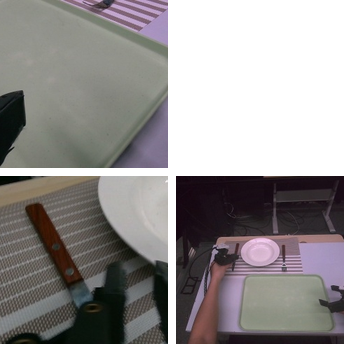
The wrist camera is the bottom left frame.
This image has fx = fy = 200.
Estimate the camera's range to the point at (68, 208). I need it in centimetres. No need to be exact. About 21 cm.
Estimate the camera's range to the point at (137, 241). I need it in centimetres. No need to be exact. About 13 cm.
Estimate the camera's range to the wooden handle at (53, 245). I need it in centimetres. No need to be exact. About 16 cm.
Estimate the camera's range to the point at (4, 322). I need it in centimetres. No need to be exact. About 14 cm.
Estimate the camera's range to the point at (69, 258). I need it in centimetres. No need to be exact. About 16 cm.
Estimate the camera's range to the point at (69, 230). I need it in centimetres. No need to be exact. About 19 cm.
